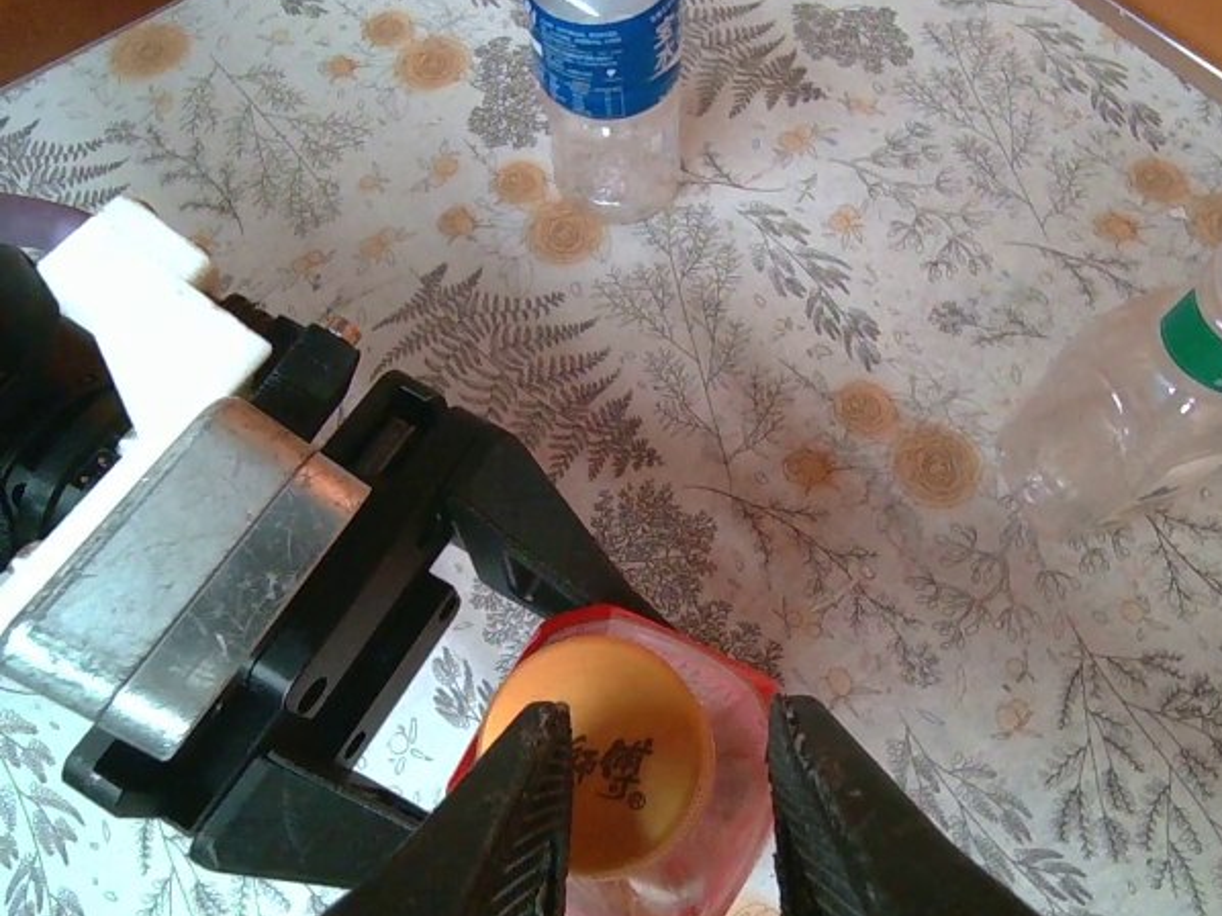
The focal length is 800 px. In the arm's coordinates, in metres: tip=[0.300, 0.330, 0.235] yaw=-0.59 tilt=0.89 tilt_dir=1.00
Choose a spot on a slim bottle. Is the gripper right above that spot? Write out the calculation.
Slim bottle: pixel (1169, 391)
Spot straight below the gripper: (673, 739)
Error right in the image ~ 0.151 m
Error up in the image ~ 0.108 m
Image right, in the arm's axes = (cos(yaw), sin(yaw)) = (cos(-0.59), sin(-0.59)) = (0.831, -0.556)
Image up, in the arm's axes = (-sin(yaw), cos(yaw)) = (0.556, 0.831)
Move = error right * image right + error up * image up = 0.151 * (0.831, -0.556) + 0.108 * (0.556, 0.831) = (0.186, 0.006) m
Target = tip + move = (0.300, 0.330) + (0.186, 0.006) = (0.486, 0.336) m
Length of the move = sqrt(0.186**2 + 0.006**2) = 0.186 m
Lined up (within 0.02 m)? 0.186 >= 0.02, so no
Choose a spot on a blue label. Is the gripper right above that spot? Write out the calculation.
Blue label: pixel (601, 70)
Spot straight below the gripper: (673, 739)
Error right in the image ~ -0.024 m
Error up in the image ~ 0.263 m
Image right, in the arm's axes = (cos(yaw), sin(yaw)) = (cos(-0.59), sin(-0.59)) = (0.831, -0.556)
Image up, in the arm's axes = (-sin(yaw), cos(yaw)) = (0.556, 0.831)
Move = error right * image right + error up * image up = -0.024 * (0.831, -0.556) + 0.263 * (0.556, 0.831) = (0.126, 0.232) m
Target = tip + move = (0.300, 0.330) + (0.126, 0.232) = (0.426, 0.562) m
Length of the move = sqrt(0.126**2 + 0.232**2) = 0.264 m
Lined up (within 0.02 m)? 0.264 >= 0.02, so no
